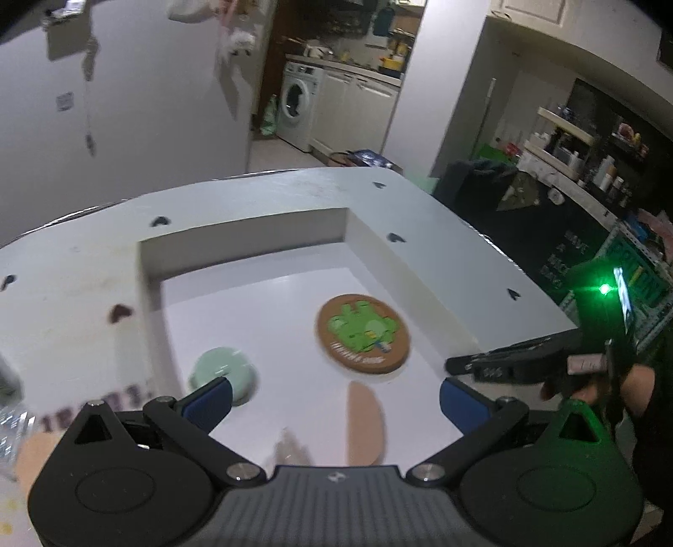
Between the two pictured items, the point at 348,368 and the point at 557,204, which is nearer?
the point at 348,368

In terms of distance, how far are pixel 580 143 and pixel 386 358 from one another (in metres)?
1.592

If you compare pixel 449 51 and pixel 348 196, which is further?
pixel 449 51

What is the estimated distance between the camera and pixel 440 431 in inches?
10.28

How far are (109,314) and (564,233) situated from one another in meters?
1.652

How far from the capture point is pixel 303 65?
2158 millimetres

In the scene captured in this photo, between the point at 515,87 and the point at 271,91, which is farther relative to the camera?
the point at 271,91

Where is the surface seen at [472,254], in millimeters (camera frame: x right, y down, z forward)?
(232, -89, 495)

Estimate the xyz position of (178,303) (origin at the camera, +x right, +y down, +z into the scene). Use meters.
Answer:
(-0.162, -0.004, 0.297)

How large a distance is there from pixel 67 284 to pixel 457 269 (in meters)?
0.540

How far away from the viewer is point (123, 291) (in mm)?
291

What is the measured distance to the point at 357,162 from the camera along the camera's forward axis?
1754 mm

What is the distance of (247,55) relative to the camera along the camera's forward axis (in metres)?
0.742

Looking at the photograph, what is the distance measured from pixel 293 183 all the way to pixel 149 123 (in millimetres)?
685

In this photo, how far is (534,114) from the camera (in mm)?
1373

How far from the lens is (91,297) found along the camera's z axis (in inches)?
10.79

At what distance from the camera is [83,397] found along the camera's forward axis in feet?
0.664

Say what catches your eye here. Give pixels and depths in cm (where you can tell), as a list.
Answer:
- mint lid (225,371)
- coaster (363,333): 31.0 cm
- washing machine (297,103): 241.2 cm
